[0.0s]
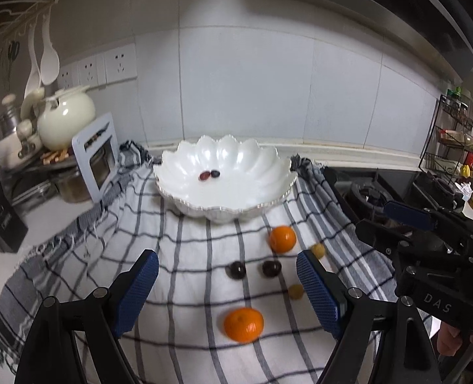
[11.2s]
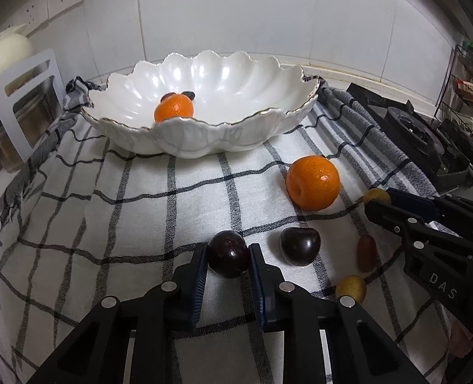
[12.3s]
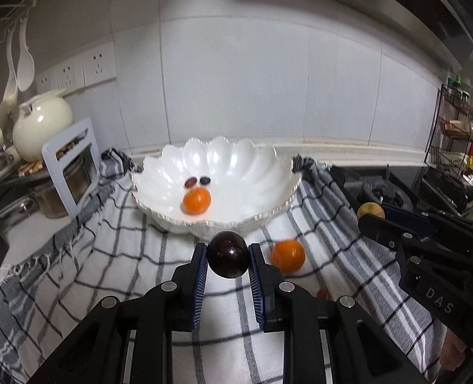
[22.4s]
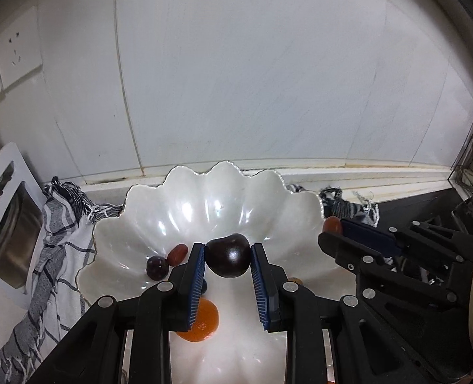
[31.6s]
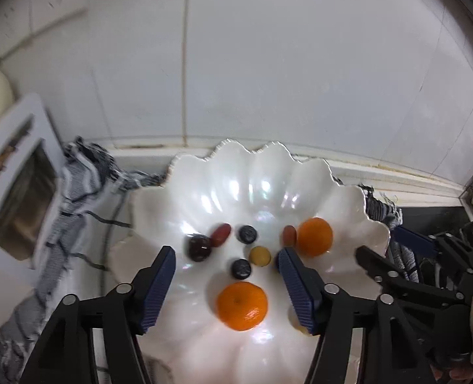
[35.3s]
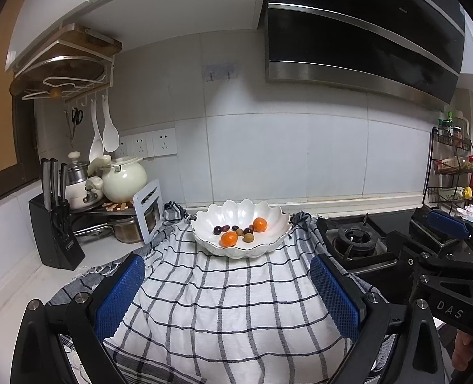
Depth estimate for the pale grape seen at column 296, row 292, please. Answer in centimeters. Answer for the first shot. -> 24.2 centimetres
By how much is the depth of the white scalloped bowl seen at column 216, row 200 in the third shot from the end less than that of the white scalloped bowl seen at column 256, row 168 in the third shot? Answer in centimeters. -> 16.1 centimetres
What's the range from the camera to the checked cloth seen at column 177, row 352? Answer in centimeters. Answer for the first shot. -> 17.7 centimetres
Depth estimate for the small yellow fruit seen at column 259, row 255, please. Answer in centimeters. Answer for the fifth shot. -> 20.4 centimetres
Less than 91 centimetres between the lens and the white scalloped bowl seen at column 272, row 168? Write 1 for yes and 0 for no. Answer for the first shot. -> 1
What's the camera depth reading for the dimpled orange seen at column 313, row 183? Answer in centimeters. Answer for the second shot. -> 14.0 centimetres
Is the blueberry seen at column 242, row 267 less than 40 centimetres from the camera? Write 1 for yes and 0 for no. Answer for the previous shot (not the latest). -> 1
